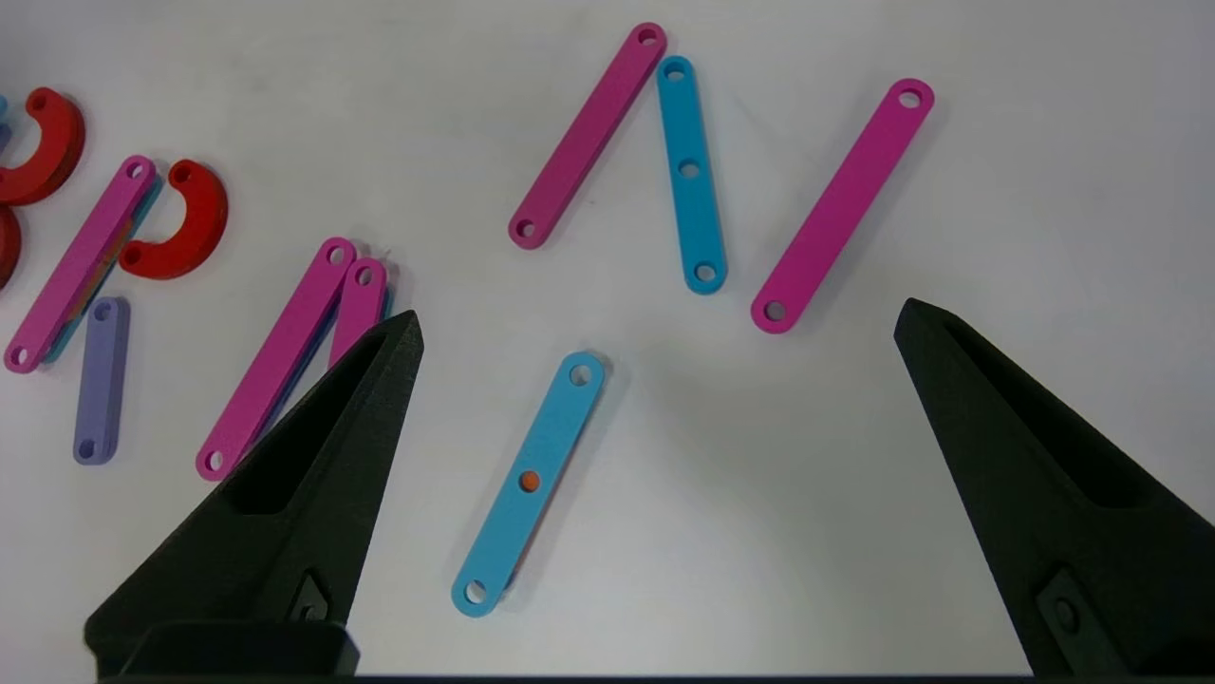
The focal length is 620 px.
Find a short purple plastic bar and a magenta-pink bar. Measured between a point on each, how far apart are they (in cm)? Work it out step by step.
Short purple plastic bar: pixel (99, 409), depth ~ 30.7 cm
Magenta-pink bar: pixel (301, 319), depth ~ 29.3 cm
Gap across the image ~ 11.8 cm
Depth gap = 30.7 - 29.3 = 1.4 cm
Distance = sqrt(gap across the image**2 + depth gap**2) = sqrt(11.8**2 + 1.4**2) = 11.9 cm
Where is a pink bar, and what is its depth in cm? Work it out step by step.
Location: (887, 134)
Edge pixels: (762, 330), (922, 81)
Span in the image = sqrt((922 - 762)**2 + (330 - 81)**2) = 296 px
True span ~ 13.0 cm
Distance from the camera = focal length * true span / span in the image = 620 * 13.0 / 296 = 27.2 cm
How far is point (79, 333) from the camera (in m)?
0.33
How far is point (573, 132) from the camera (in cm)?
29.3
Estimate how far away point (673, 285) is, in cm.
28.0
